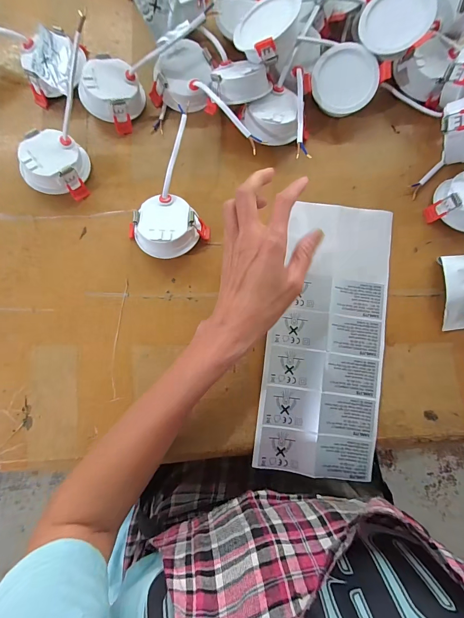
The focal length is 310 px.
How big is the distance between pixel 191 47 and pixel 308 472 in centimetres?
47.4

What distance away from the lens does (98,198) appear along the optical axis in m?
0.359

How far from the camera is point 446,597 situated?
0.187 meters

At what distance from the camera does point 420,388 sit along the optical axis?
334mm

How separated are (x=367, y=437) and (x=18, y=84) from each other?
0.579 m

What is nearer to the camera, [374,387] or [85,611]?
[85,611]

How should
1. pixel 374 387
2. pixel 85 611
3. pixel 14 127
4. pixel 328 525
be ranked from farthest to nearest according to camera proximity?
pixel 14 127 > pixel 374 387 > pixel 328 525 > pixel 85 611

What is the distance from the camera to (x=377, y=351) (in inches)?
13.29

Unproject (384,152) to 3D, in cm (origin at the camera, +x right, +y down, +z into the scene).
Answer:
(18.3, -18.7, 37.2)

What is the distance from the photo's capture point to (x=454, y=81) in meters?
0.333

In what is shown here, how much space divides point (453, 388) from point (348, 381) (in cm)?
11.3

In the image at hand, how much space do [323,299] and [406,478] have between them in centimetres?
108.7

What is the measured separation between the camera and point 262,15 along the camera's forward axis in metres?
0.332

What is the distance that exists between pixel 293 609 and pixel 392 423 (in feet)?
0.686

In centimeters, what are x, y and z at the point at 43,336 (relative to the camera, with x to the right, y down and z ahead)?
(-20.8, 3.0, 34.2)

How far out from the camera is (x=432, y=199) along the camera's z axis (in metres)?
0.359

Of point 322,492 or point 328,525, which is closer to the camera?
point 328,525

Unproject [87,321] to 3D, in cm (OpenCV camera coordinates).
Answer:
(-16.0, 1.4, 34.4)

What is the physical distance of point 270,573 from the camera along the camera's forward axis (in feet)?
0.636

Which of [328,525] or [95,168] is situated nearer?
[328,525]

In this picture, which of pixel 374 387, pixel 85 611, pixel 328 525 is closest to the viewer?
pixel 85 611

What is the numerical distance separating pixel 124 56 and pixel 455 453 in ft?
4.609

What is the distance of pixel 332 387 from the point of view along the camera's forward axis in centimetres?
33.2
